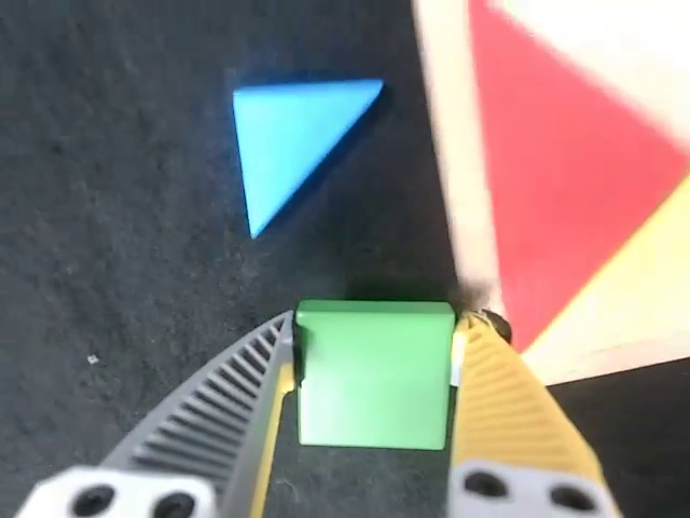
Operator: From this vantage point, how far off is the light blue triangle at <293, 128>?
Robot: ~116 mm
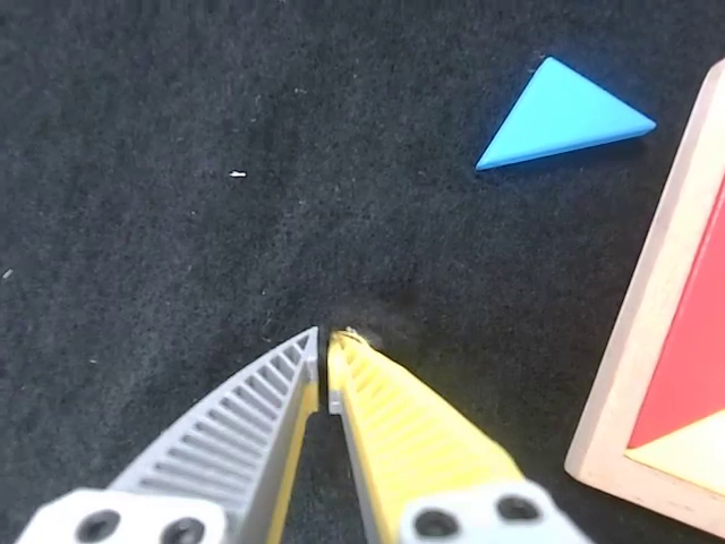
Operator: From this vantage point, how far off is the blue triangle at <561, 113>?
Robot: ~137 mm
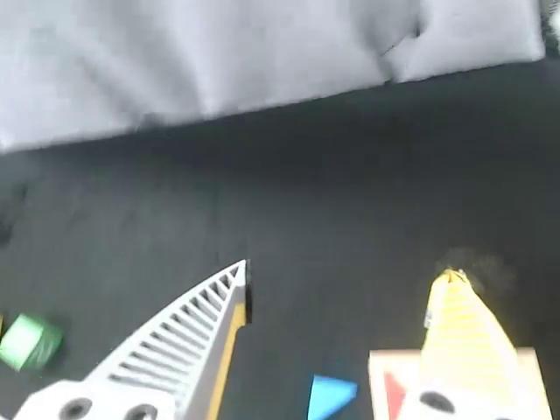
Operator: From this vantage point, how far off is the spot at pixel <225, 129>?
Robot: ~436 mm
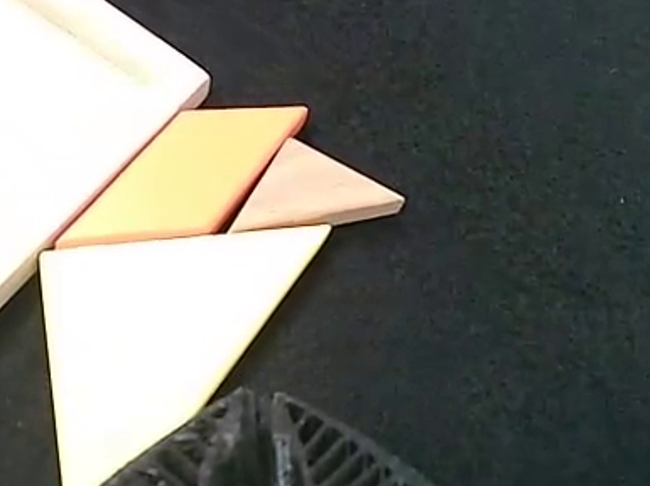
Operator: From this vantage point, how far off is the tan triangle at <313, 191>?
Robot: ~196 mm
